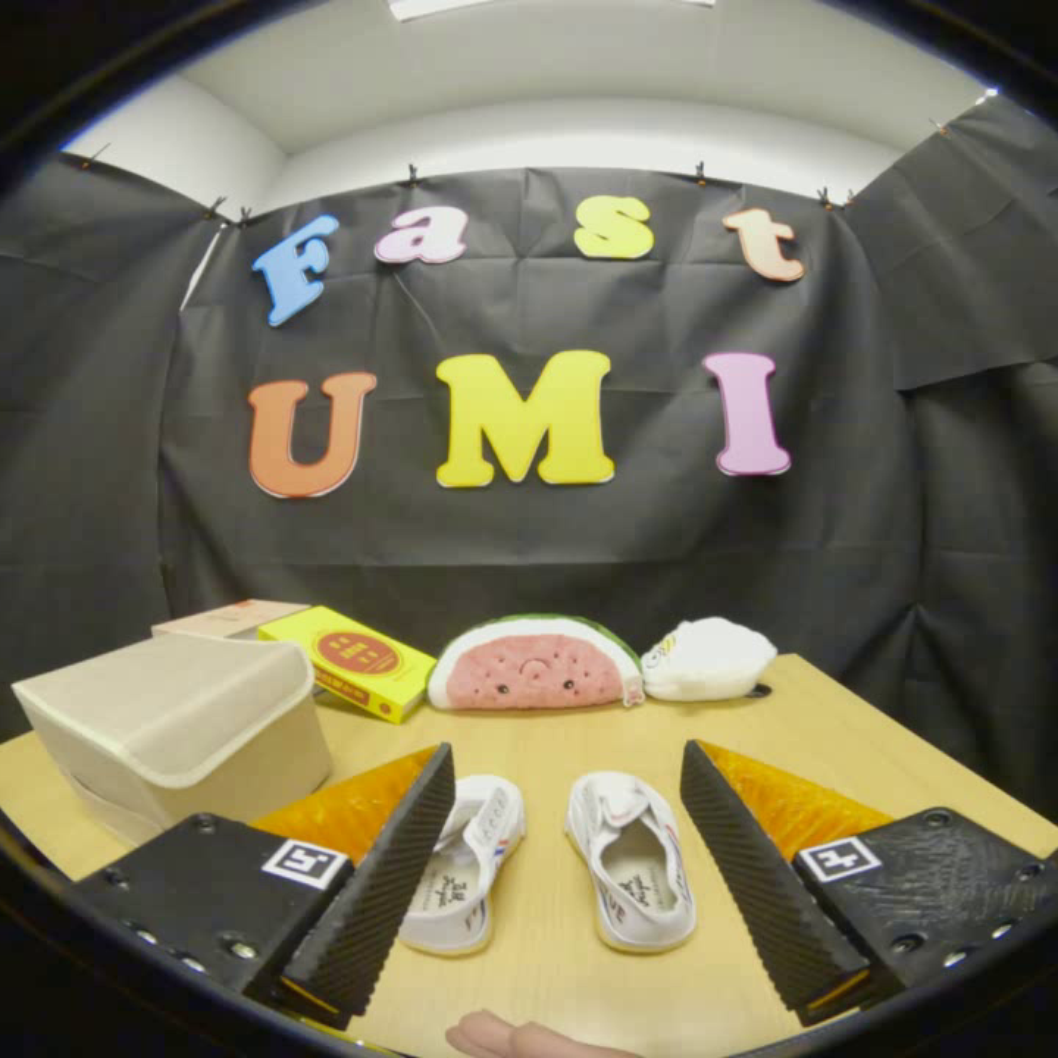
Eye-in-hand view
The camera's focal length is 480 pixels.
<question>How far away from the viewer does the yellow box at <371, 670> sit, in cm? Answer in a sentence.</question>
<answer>From the viewpoint of this photo, the yellow box at <371, 670> is 60.6 cm away.</answer>
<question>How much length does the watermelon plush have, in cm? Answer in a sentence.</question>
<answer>In real life, the watermelon plush is about 27.7 cm long.</answer>
